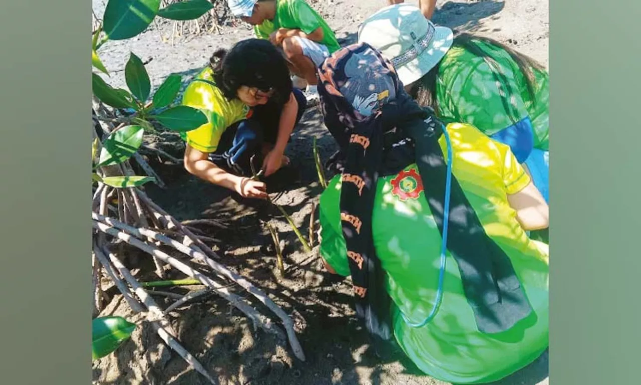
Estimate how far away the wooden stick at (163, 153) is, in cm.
192.6
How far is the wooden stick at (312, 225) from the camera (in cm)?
176.4
